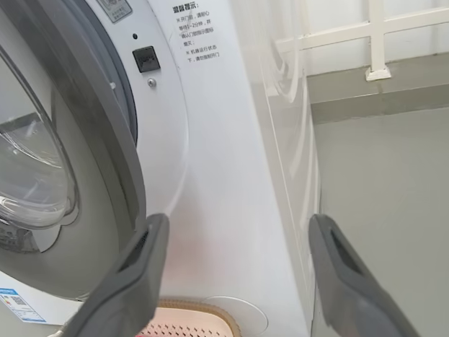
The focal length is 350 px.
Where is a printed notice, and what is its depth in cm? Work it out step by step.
Pixel: (190, 16)
Endpoints: (178, 35), (214, 27)
Apparent size = √((214 - 178)² + (35 - 27)²) = 37 px
Actual size ≈ 3.3 cm
Depth = focal length · actual size / apparent size = 350 · 3.3 / 37 = 31.2 cm
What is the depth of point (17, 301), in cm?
72.8
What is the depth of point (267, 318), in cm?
55.3
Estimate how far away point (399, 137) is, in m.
1.034
